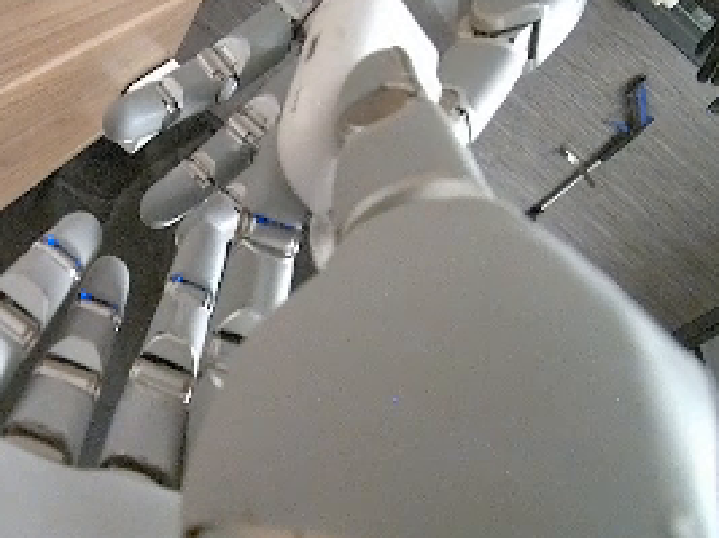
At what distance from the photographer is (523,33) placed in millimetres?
251

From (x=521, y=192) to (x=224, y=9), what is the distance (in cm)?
108.8

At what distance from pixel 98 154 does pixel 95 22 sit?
0.260 meters

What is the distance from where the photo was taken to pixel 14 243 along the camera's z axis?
584 mm

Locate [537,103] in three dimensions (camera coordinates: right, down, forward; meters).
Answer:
(0.485, -0.441, 2.082)

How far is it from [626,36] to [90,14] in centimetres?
180.7

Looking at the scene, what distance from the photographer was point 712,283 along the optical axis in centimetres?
224.5

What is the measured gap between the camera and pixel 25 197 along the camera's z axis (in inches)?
24.78

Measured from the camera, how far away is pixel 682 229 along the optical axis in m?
2.190

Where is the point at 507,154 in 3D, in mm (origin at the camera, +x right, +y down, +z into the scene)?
(421, -316, 2131)

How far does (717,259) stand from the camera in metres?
2.225

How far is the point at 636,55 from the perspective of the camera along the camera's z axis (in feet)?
6.693

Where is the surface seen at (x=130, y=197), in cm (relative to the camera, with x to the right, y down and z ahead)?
(-30.8, -9.3, 77.9)

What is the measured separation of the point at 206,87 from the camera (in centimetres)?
23.4

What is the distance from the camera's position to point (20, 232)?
59.9 centimetres
